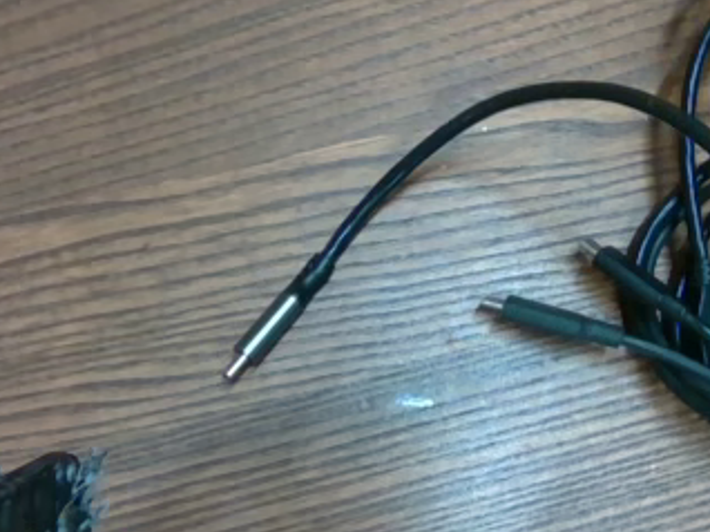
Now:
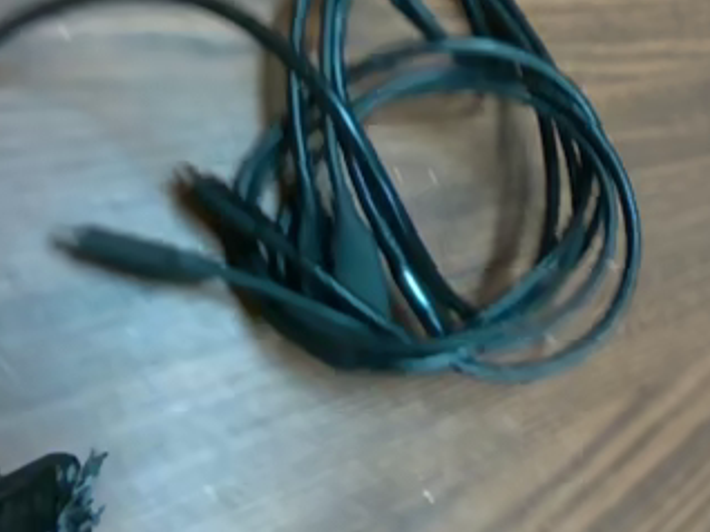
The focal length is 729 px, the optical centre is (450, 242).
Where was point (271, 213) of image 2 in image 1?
[666, 281]
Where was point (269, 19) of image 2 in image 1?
[656, 93]
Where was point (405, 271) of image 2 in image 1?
out of view
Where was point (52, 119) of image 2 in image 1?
[476, 201]
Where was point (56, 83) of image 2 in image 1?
[478, 170]
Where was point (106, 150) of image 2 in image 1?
[518, 227]
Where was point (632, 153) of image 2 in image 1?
out of view
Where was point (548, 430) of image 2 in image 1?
out of view
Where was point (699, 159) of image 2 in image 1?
out of view
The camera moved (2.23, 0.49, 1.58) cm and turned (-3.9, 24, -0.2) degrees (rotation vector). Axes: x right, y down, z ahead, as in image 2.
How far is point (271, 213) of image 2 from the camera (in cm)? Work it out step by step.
Match in image 1: (666, 281)
Lens distortion: small
Without the rotation = (666, 281) rotated by (3.9, -24, 0.2) degrees = (354, 230)
Shift in x = 354 − 271 = 83 px
Pixels from centre = 354 − 450 = -96 px
Depth = (focal length × move right − pixels from centre × move ahead) / shift = (729 × 2.23 − (-96) × 1.58) / 83 = (1625.67 − (-151.68)) / 83 = 1777.35 / 83 = 21.4 cm
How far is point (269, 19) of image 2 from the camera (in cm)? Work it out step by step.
Match in image 1: (656, 93)
Lens distortion: small
Without the rotation = (656, 93) rotated by (3.9, -24, 0.2) degrees = (346, 45)
Shift in x = 346 − 269 = 77 px
Pixels from centre = 346 − 450 = -104 px
Depth = (focal length × move right − pixels from centre × move ahead) / shift = (729 × 2.23 − (-104) × 1.58) / 77 = (1625.67 − (-164.32)) / 77 = 1789.99 / 77 = 23.2 cm
